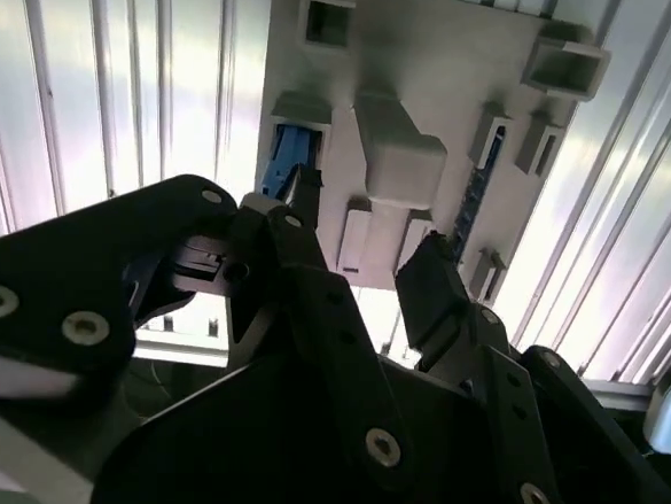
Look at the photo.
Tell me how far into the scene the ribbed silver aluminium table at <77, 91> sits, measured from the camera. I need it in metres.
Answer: 0.309m
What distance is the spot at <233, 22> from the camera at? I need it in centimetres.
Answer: 28.8cm
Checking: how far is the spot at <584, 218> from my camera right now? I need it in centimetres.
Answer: 36.3cm
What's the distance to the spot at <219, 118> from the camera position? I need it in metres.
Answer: 0.320m
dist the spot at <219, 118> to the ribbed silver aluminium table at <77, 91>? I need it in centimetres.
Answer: 9.7cm
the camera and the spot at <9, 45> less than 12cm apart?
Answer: no
